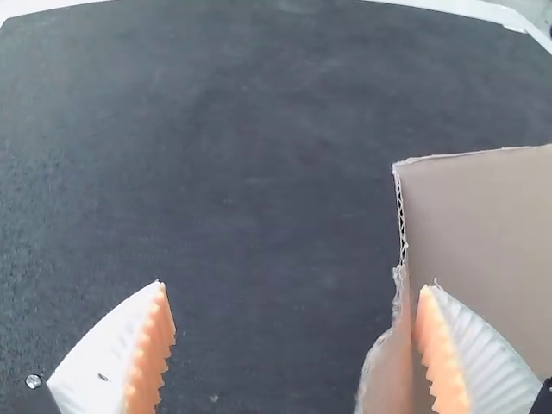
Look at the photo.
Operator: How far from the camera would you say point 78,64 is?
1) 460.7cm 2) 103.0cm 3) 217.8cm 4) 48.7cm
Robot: 4
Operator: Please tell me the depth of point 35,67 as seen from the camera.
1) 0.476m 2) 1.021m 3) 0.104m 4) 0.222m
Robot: 1
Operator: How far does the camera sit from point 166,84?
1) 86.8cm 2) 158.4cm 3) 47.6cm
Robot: 3
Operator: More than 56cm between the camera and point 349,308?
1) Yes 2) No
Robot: 2
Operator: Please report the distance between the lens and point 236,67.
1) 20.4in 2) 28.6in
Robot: 1
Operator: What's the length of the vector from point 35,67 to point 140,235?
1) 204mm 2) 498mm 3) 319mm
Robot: 3
